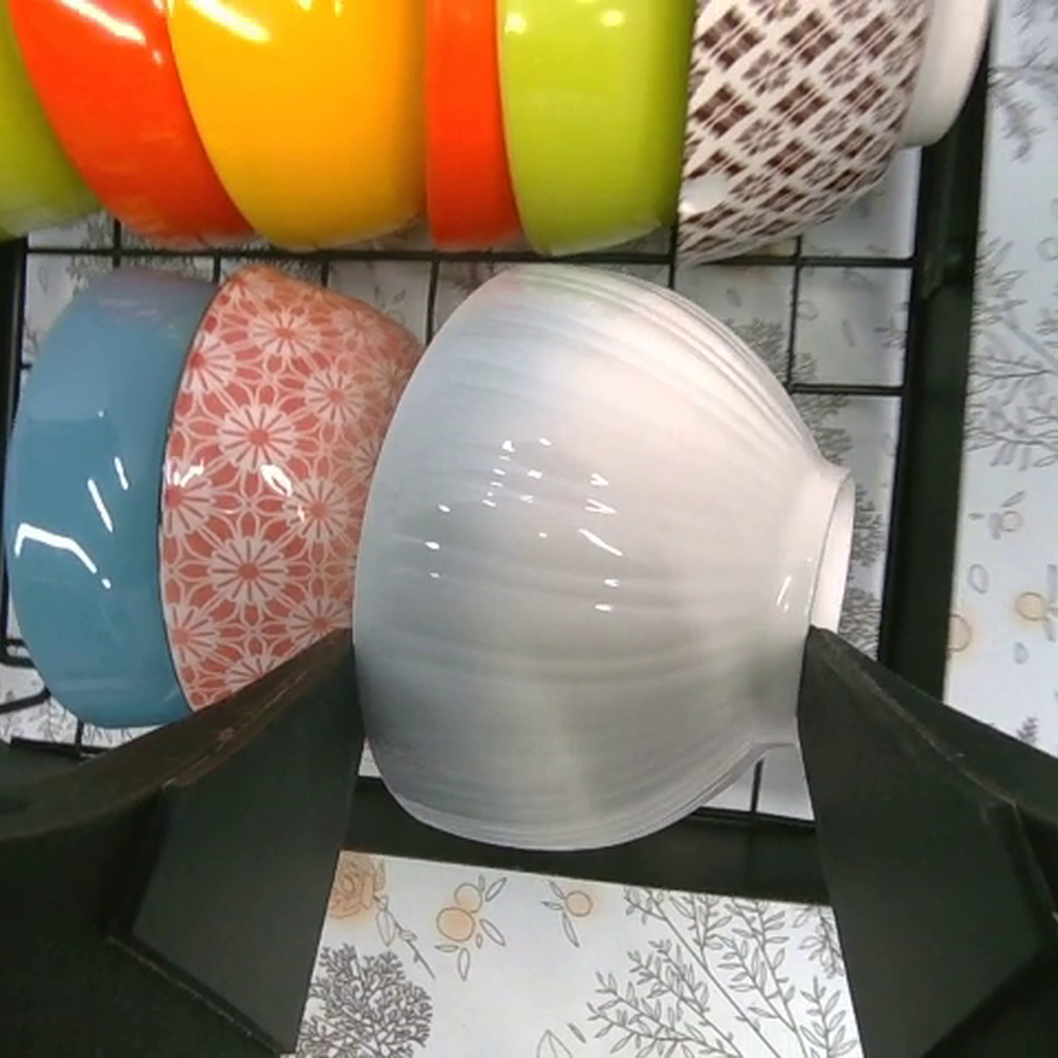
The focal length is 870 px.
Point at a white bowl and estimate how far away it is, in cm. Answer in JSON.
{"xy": [607, 538], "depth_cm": 12.9}
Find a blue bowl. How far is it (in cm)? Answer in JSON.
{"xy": [84, 486], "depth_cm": 16.8}
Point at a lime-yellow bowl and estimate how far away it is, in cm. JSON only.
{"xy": [594, 71], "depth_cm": 17.3}
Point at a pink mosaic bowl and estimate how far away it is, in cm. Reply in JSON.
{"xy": [294, 380], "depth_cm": 17.4}
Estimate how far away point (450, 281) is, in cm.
28.1
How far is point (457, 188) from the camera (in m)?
0.19
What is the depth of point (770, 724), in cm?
14.8
